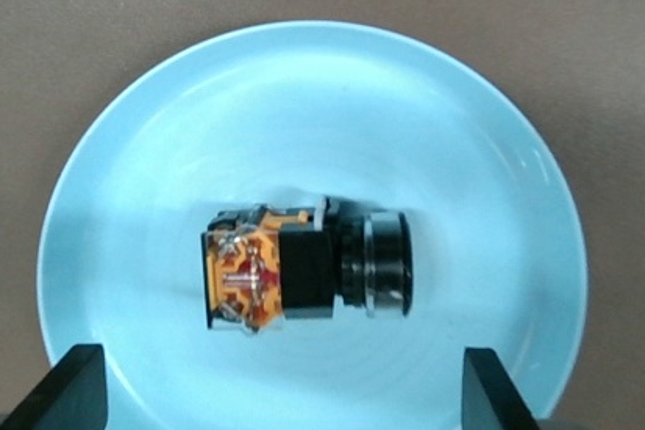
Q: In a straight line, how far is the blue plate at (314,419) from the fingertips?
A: approximately 7.6 cm
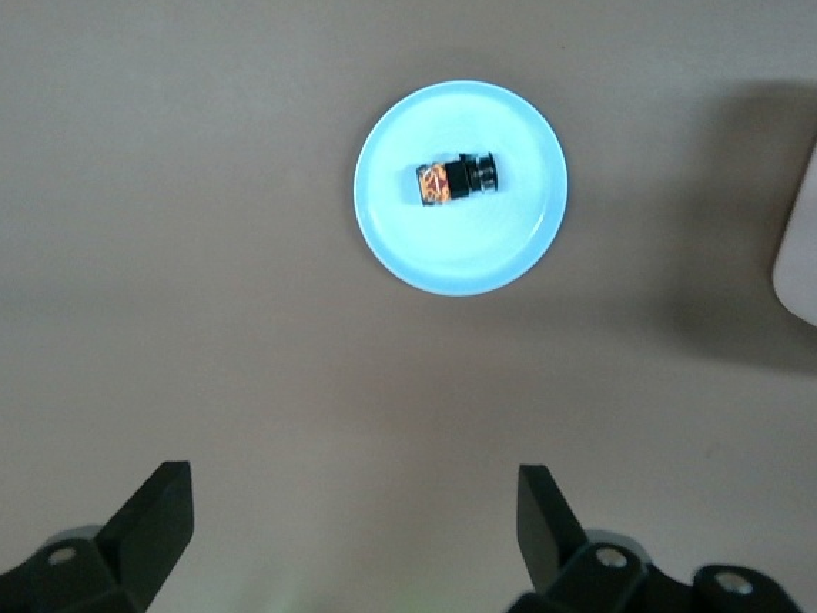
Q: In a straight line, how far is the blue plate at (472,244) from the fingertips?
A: approximately 36.8 cm
